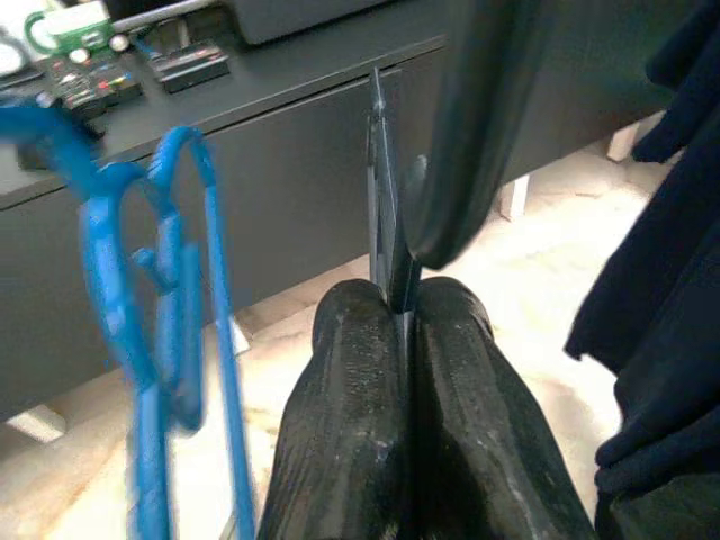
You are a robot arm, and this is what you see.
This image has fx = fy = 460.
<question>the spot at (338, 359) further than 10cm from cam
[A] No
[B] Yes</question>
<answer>[A] No</answer>
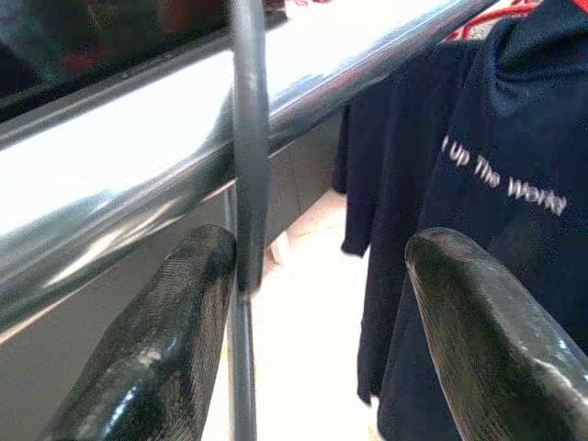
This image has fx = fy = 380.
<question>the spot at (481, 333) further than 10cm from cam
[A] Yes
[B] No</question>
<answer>[B] No</answer>
